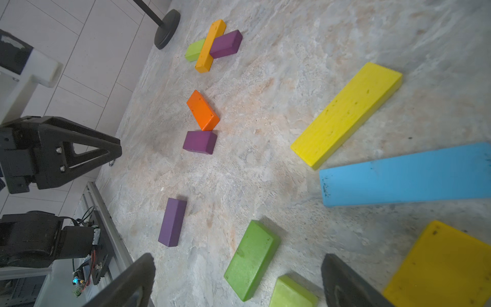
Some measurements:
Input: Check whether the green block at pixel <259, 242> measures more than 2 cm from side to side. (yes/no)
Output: Yes.
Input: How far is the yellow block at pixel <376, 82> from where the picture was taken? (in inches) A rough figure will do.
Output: Approx. 5 in.
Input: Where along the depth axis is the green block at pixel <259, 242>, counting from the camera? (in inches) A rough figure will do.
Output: Approx. 6 in.
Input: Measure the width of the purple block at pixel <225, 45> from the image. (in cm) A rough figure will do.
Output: Approx. 4 cm.
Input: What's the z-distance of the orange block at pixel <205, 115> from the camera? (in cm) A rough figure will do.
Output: Approx. 27 cm.
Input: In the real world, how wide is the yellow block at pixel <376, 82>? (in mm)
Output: Approx. 31 mm.
